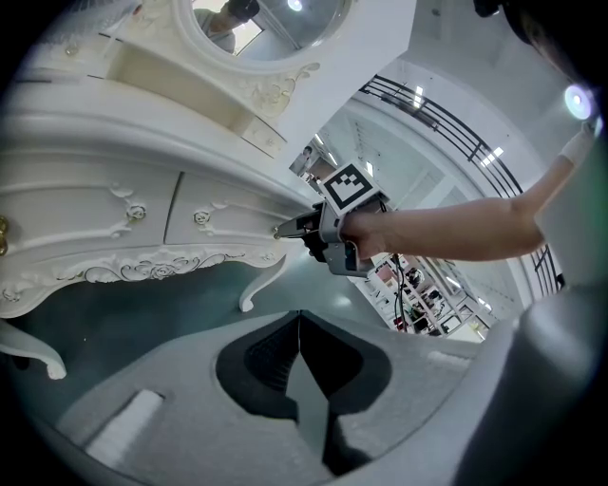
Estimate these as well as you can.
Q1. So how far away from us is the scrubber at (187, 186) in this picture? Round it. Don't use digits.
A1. Not visible.

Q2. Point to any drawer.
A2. (226, 214)

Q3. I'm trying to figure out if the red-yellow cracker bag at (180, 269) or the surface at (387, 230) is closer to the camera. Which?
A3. Not in the image.

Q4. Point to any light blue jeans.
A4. Not visible.

